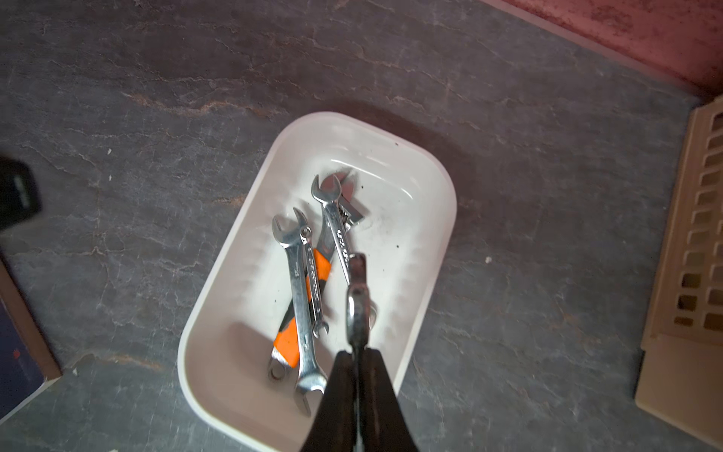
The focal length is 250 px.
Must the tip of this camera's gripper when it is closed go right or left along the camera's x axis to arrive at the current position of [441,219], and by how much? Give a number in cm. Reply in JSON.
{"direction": "right", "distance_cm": 7.2}

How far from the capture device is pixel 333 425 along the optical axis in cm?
6.2

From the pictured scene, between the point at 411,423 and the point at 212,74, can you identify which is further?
the point at 212,74

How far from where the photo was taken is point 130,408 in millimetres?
241

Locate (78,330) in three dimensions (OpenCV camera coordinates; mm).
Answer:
(-277, 100, 252)

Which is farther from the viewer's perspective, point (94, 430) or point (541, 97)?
point (541, 97)

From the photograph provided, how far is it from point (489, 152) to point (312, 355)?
10.79 inches

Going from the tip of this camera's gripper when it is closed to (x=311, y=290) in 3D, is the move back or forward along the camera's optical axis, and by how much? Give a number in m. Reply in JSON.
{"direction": "forward", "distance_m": 0.148}

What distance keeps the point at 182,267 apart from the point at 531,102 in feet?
1.40

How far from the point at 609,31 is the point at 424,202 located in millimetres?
334

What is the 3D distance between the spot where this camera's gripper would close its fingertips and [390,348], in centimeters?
13.8

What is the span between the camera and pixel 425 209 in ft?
0.84

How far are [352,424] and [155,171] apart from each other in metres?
0.32

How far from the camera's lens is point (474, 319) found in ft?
0.85

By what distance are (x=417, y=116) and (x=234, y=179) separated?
216 millimetres

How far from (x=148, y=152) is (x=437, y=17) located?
1.230 ft

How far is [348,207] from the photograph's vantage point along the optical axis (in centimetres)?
25.9

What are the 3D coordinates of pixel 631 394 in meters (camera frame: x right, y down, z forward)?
(0.270, 0.157, 0.248)

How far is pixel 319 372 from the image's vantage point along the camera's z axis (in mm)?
228

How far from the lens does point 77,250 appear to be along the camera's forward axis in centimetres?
26.4

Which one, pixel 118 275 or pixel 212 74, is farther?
pixel 212 74

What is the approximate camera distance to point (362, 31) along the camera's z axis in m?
0.31

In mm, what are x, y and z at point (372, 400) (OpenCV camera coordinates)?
(4, 46, 70)

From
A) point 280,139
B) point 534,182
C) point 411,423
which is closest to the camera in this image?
point 280,139

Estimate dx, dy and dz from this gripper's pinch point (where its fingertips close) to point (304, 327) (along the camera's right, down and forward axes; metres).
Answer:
(-0.049, 0.040, 0.140)

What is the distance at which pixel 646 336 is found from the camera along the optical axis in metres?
0.25

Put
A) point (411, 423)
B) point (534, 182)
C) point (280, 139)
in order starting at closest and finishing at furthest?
point (280, 139) < point (411, 423) < point (534, 182)
